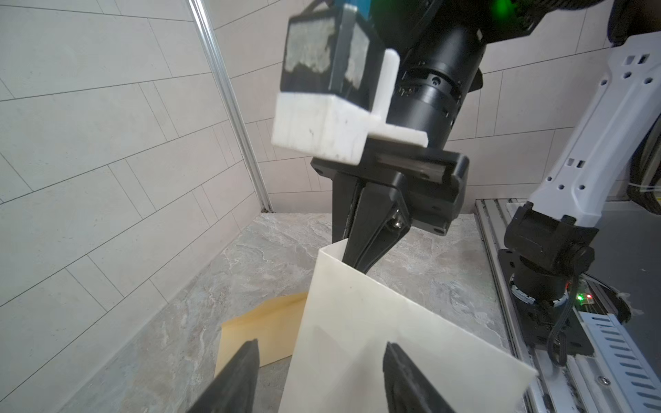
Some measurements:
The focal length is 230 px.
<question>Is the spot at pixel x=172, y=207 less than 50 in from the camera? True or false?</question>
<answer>true</answer>
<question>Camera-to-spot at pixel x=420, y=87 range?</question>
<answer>6.1 in</answer>
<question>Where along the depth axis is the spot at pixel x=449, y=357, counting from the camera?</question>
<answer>3.6 in</answer>
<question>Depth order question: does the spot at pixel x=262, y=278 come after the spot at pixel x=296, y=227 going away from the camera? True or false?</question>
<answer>false</answer>
